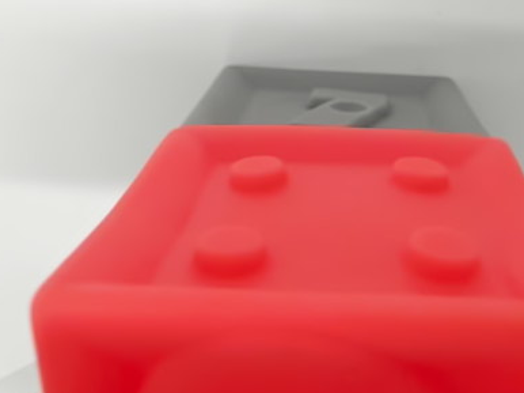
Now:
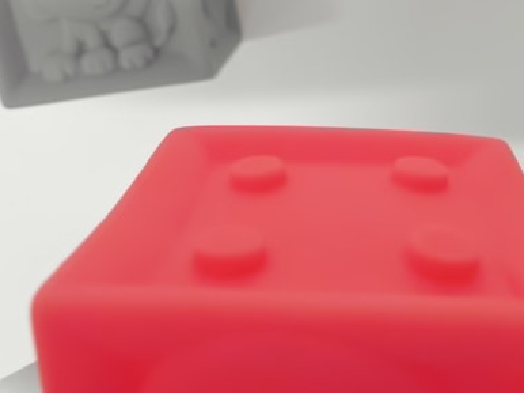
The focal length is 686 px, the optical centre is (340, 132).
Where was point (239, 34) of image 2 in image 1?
hidden
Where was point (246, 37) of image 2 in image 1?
hidden
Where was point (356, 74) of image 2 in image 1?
out of view
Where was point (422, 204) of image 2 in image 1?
moved
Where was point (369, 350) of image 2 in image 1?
moved
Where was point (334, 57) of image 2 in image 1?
out of view
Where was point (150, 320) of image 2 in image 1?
moved
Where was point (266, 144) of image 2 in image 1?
moved
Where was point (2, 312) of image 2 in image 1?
out of view
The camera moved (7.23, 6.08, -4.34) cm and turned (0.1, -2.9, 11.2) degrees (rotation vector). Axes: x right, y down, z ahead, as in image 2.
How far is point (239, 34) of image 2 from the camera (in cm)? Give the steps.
Match in image 1: hidden, so can't triangulate
Estimated depth ≈ 21.7 cm
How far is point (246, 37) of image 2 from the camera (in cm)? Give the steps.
Match in image 1: hidden, so can't triangulate
Estimated depth ≈ 22.0 cm
